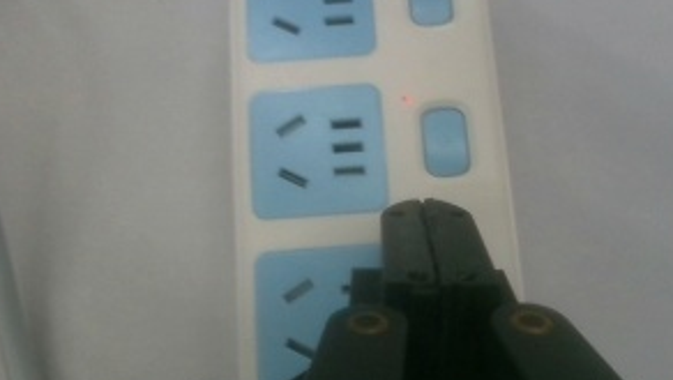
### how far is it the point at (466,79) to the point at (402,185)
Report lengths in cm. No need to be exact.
~3 centimeters

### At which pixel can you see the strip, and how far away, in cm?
(363,104), 13 centimeters

